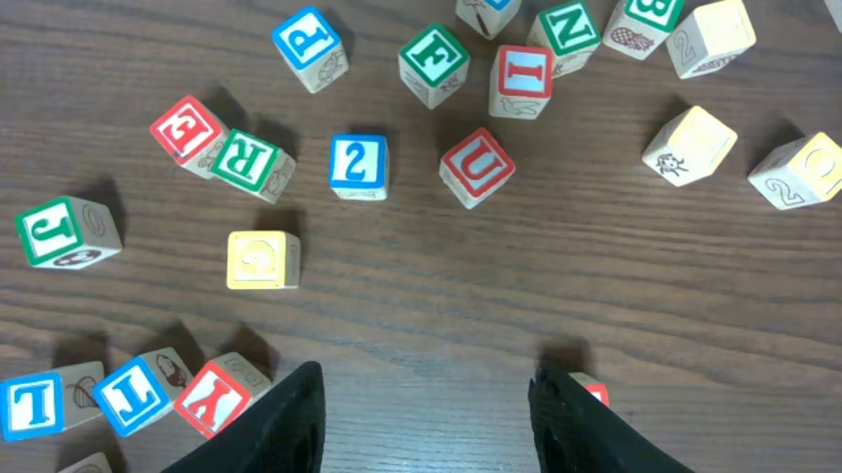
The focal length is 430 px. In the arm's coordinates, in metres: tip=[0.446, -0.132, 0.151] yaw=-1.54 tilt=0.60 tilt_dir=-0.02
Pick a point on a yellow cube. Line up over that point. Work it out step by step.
Yellow cube: pixel (265, 251)
Where the gripper would land: (411, 333)
Offset right in the image ≈ -0.079 m
Offset up in the image ≈ 0.043 m
Image right, in the arm's axes = (cos(yaw), sin(yaw)) = (cos(-1.54), sin(-1.54)) = (0.031, -1.000)
Image up, in the arm's axes = (-sin(yaw), cos(yaw)) = (1.000, 0.031)
Move = offset right · image right + offset up · image up = -0.079 · (0.031, -1.000) + 0.043 · (1.000, 0.031) = (0.041, 0.080) m
Target = tip + move = (0.446, -0.132) + (0.041, 0.080) = (0.487, -0.052) m
Distance to move = √(0.041² + 0.080²) = 0.090 m
Lined up to begin with (within 0.02 m)? 0.090 ≥ 0.02, so no
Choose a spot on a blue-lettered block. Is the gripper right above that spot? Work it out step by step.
Blue-lettered block: pixel (358, 168)
Where the gripper would land: (411, 333)
Offset right in the image ≈ -0.031 m
Offset up in the image ≈ 0.089 m
Image right, in the arm's axes = (cos(yaw), sin(yaw)) = (cos(-1.54), sin(-1.54)) = (0.031, -1.000)
Image up, in the arm's axes = (-sin(yaw), cos(yaw)) = (1.000, 0.031)
Move = offset right · image right + offset up · image up = -0.031 · (0.031, -1.000) + 0.089 · (1.000, 0.031) = (0.088, 0.034) m
Target = tip + move = (0.446, -0.132) + (0.088, 0.034) = (0.534, -0.098) m
Distance to move = √(0.088² + 0.034²) = 0.094 m
Lined up (within 0.02 m)? 0.094 ≥ 0.02, so no
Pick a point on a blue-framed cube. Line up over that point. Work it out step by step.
Blue-framed cube: pixel (30, 393)
Where the gripper would land: (411, 333)
Offset right in the image ≈ -0.192 m
Offset up in the image ≈ -0.030 m
Image right, in the arm's axes = (cos(yaw), sin(yaw)) = (cos(-1.54), sin(-1.54)) = (0.031, -1.000)
Image up, in the arm's axes = (-sin(yaw), cos(yaw)) = (1.000, 0.031)
Move = offset right · image right + offset up · image up = -0.192 · (0.031, -1.000) + (-0.030) · (1.000, 0.031) = (-0.036, 0.191) m
Target = tip + move = (0.446, -0.132) + (-0.036, 0.191) = (0.410, 0.059) m
Distance to move = √((-0.036)² + 0.191²) = 0.194 m
Lined up to begin with (within 0.02 m)? 0.194 ≥ 0.02, so no
